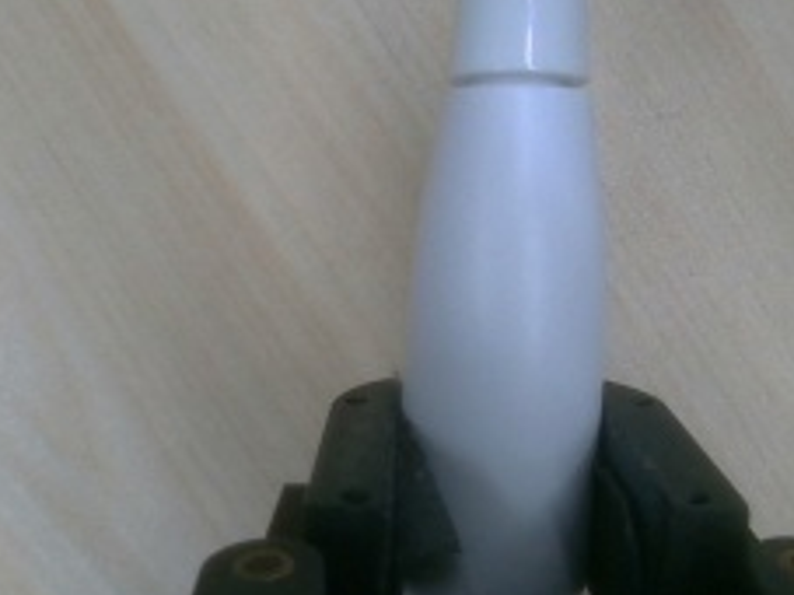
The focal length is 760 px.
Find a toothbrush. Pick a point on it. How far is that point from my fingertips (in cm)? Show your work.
Where the fingertips would meet: pixel (478, 432), depth ~ 11.2 cm
Toothbrush: pixel (505, 369), depth ~ 8.1 cm
Ahead = object depth - fingertip depth = 8.1 - 11.2 = -3.1 cm
Right of the fingertips ~ 0.0 cm
Down from the fingertips ~ -0.9 cm
Total distance = sqrt(ahead**2 + right**2 + down**2) = sqrt((-3.1)**2 + 0.0**2 + (-0.9)**2) = 3.2 cm
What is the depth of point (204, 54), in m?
0.12
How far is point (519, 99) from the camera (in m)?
0.08
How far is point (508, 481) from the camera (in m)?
0.08
